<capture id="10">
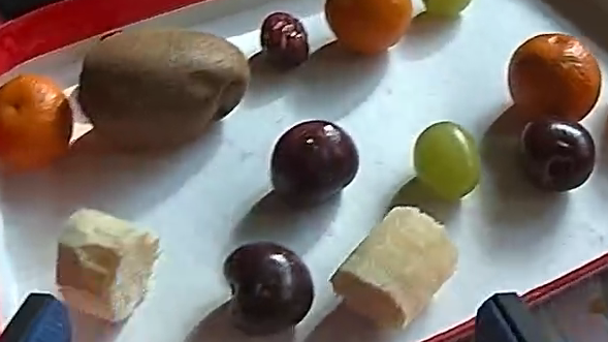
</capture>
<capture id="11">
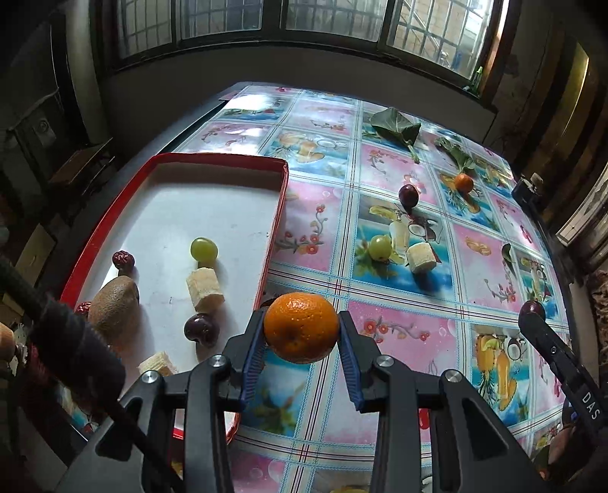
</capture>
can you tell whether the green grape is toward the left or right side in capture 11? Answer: left
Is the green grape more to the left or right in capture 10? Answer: right
